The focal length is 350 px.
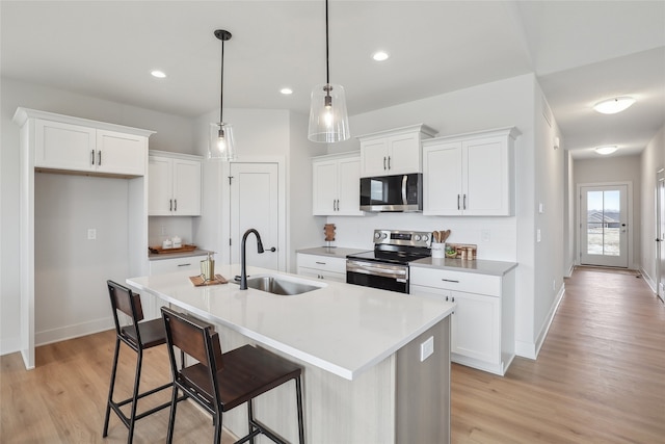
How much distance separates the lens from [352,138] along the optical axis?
465 cm

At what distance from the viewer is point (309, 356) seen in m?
1.25

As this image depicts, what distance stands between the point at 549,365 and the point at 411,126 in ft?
8.38

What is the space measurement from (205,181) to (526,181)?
12.2ft

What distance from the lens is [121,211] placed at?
419cm

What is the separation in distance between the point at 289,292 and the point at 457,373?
1.63m

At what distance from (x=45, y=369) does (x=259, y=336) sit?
2877 millimetres

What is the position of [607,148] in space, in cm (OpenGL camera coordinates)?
(519, 139, -659)

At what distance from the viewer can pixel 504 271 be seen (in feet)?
9.48

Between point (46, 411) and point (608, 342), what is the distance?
5004 mm

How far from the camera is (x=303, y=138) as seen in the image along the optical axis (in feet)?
15.1

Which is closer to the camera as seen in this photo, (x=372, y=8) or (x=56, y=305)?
(x=372, y=8)

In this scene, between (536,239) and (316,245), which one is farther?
(316,245)

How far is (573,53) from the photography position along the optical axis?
3.03 metres

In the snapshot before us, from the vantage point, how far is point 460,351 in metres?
3.07

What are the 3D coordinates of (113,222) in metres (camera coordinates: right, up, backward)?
(-2.59, 0.00, -4.14)

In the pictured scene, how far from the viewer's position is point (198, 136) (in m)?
4.74

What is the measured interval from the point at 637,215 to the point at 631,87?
5.68 meters

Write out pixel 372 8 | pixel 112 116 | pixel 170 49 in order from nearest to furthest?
pixel 372 8
pixel 170 49
pixel 112 116

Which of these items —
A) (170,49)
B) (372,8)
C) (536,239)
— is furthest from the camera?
(536,239)

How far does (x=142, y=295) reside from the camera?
4137mm

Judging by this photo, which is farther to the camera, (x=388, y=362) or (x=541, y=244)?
(x=541, y=244)

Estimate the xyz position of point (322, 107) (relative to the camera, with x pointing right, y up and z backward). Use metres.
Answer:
(-0.05, 0.64, -1.94)
